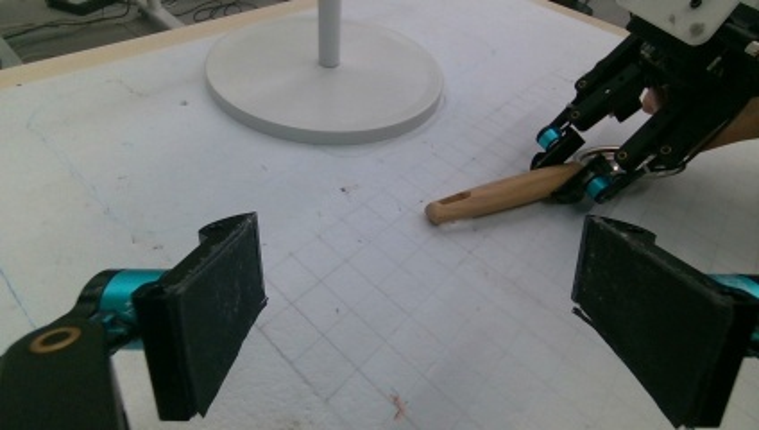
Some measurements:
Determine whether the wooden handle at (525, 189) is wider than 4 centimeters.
No.

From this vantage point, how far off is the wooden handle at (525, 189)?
25.6 centimeters.

